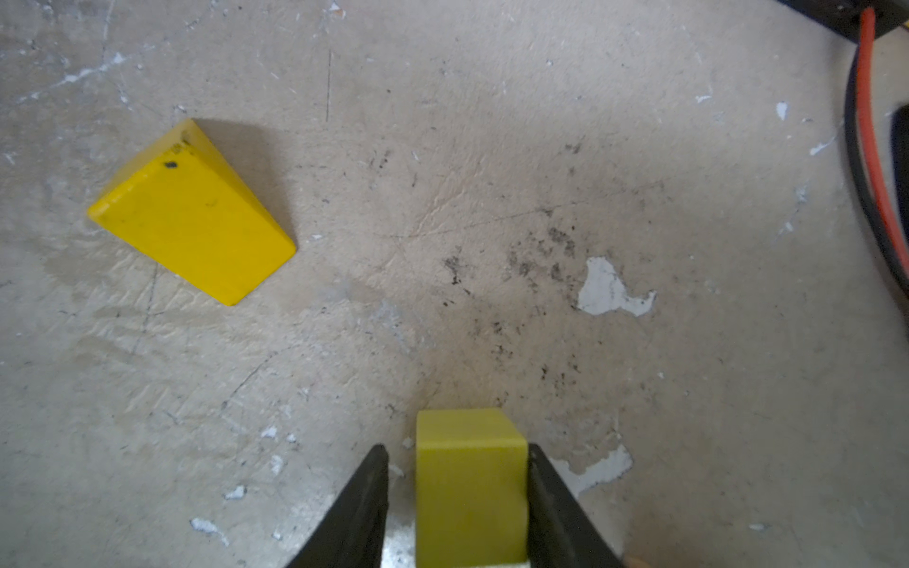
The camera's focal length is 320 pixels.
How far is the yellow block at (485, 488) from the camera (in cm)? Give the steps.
True span ≈ 2.8 cm
Opposite edges: (415, 488), (526, 488)
Span in pixels = 526 - 415 = 111 px
Distance from the camera = focal length × true span / span in pixels = 320 × 2.8 / 111 = 8.1 cm
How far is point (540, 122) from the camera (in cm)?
12.6
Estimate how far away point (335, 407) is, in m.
0.110
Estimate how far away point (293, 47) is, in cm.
11.8
